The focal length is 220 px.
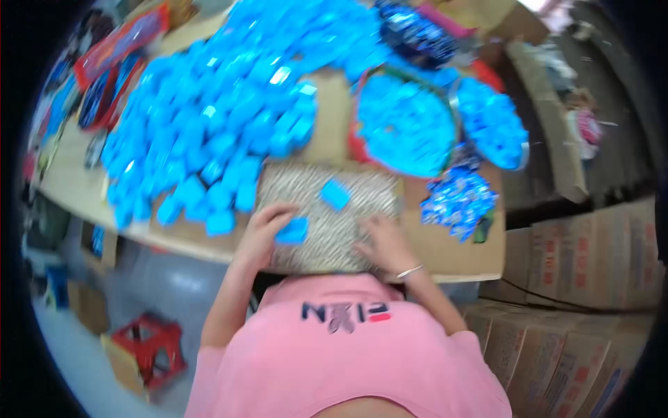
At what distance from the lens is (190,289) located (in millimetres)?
948

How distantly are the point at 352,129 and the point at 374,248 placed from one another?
0.902ft

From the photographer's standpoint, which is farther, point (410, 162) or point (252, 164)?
point (410, 162)

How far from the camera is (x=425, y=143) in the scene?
49.8 cm

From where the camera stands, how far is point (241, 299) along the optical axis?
0.310 metres

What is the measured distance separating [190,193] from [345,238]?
34.7cm

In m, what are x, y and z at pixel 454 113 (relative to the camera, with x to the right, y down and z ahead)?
(0.296, -0.271, 0.498)

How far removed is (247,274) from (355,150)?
34.1cm

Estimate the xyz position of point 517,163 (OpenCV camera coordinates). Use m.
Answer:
(0.560, -0.158, 0.526)

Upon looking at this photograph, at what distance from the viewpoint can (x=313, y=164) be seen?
0.446 metres

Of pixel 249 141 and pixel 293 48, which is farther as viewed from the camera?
pixel 293 48

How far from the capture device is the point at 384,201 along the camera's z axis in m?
0.475

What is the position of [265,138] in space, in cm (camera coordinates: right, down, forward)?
(-18.2, -16.1, 43.0)

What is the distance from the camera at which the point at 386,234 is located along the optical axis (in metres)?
0.396

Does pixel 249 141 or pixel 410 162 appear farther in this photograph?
pixel 410 162

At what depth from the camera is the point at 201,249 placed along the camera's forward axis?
39.8cm

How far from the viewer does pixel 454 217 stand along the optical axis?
527mm

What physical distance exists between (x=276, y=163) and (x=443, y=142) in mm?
417

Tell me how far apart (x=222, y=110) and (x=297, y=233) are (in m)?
0.308

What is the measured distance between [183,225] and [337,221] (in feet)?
1.180

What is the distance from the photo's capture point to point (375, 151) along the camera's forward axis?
1.554ft
